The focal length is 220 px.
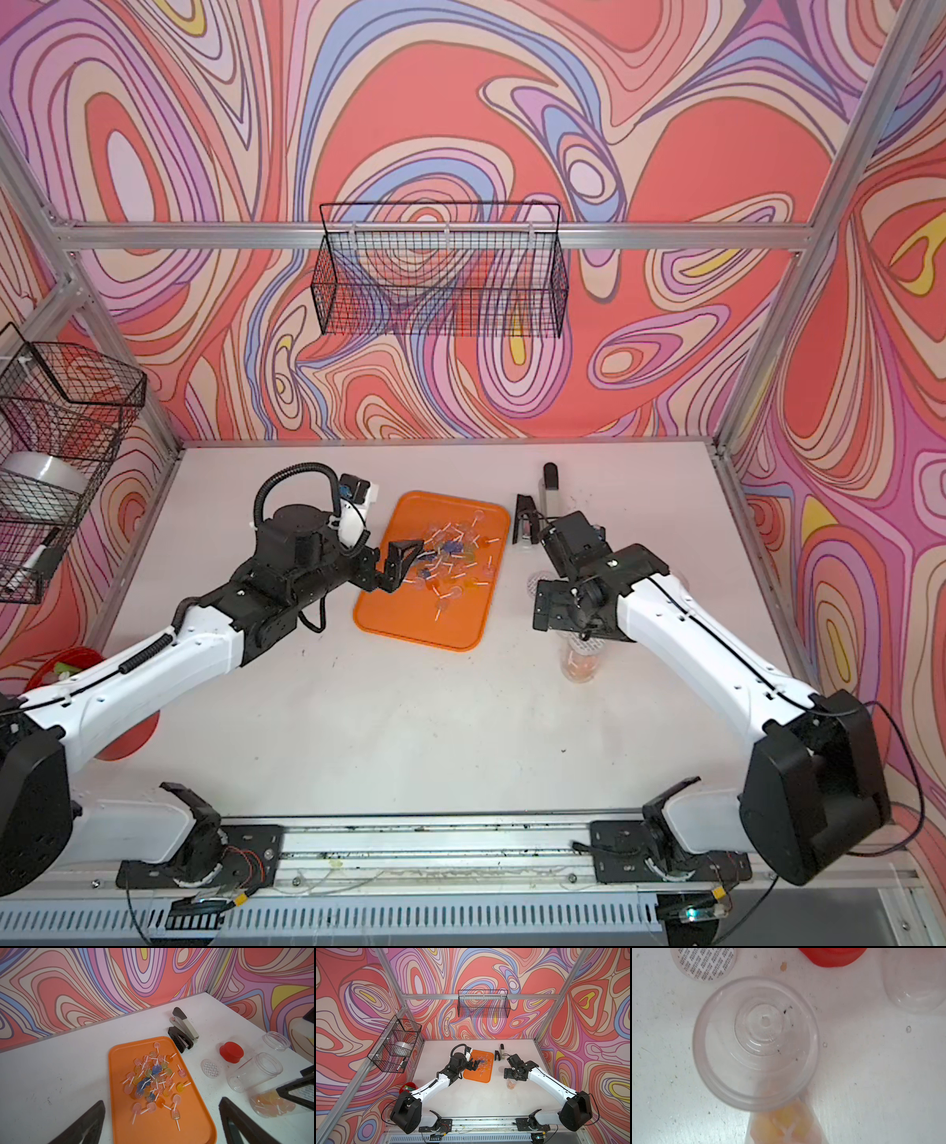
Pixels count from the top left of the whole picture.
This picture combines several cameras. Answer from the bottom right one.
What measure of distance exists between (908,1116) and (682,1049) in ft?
0.73

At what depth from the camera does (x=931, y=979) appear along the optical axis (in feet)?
0.69

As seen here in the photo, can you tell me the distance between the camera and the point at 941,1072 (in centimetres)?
22.3

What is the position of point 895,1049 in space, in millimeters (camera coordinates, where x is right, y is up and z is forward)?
(98, -2, 216)

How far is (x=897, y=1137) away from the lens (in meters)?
0.23

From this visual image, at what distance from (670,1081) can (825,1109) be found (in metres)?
0.15

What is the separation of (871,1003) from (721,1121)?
0.575 feet

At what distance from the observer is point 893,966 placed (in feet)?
0.67

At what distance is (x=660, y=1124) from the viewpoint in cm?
20.6

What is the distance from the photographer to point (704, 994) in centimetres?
19.4

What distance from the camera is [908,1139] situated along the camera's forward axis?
0.750 feet

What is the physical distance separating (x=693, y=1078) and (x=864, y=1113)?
16.6 centimetres

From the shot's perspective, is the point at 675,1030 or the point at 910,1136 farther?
the point at 910,1136

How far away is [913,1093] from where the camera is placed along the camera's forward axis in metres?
0.22

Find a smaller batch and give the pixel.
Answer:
(782,1126)

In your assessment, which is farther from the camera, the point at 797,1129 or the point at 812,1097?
the point at 812,1097

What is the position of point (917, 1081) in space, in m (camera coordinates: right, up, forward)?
(0.119, -0.030, 0.222)

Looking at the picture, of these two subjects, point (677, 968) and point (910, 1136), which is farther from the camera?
point (910, 1136)
